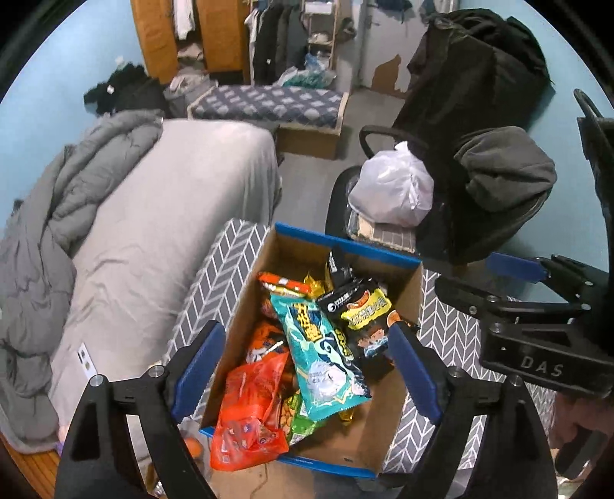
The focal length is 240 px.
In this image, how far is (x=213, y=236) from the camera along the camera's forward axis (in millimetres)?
800

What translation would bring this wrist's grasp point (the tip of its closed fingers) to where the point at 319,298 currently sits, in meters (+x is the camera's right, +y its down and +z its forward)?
(0.017, 0.013, 0.154)

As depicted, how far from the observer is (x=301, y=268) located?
0.407 metres

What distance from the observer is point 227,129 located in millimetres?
1003

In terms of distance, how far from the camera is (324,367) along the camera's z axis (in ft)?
0.800

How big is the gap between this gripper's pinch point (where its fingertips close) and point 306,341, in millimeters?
137

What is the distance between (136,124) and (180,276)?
94.4 cm

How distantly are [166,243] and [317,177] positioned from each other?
41.25 inches

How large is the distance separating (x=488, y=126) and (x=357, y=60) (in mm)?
1994

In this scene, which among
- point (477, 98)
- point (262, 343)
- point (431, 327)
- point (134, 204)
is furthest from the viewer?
point (134, 204)

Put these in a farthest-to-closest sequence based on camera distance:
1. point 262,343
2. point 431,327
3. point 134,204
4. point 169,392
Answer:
point 134,204 > point 431,327 > point 262,343 > point 169,392

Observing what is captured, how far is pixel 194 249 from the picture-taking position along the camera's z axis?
2.408 ft

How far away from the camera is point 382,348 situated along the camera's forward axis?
0.265 m

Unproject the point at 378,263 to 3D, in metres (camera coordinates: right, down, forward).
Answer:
(0.107, 0.007, 0.333)

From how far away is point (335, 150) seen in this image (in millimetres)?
1607

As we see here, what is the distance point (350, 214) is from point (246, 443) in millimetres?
650

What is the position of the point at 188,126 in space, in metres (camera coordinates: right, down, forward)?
(-0.642, -0.724, 1.034)

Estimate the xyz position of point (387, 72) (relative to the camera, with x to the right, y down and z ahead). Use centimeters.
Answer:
(94.4, -213.8, 196.4)

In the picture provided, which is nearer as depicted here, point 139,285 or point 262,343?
point 262,343

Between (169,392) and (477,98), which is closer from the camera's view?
(169,392)

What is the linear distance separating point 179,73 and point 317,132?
1501 millimetres

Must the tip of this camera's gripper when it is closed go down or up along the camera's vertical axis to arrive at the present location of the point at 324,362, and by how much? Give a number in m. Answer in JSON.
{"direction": "down", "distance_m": 0.083}

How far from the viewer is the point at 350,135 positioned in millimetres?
1716

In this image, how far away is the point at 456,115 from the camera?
686 mm

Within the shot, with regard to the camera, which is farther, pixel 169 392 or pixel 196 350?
pixel 196 350

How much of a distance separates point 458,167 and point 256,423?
73.4 centimetres

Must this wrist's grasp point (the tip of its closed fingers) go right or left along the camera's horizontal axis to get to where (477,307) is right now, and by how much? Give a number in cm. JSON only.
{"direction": "right", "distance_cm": 9.0}
